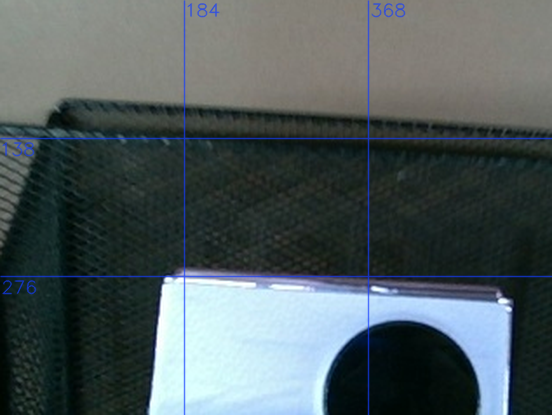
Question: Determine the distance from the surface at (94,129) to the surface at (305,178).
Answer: Approximately 0.080 metres.

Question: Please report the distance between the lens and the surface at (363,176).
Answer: Approximately 0.269 metres.

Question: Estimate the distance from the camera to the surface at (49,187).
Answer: Approximately 0.260 metres.

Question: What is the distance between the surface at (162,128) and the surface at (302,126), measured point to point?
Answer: Approximately 0.053 metres.

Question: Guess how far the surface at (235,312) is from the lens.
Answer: Approximately 0.145 metres.

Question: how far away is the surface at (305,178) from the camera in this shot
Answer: Approximately 0.269 metres.

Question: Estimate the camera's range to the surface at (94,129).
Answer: Approximately 0.261 metres.

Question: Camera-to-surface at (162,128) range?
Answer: Approximately 0.266 metres.

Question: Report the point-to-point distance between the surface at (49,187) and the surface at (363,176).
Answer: Approximately 0.117 metres.

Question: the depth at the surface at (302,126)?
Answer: Approximately 0.265 metres.

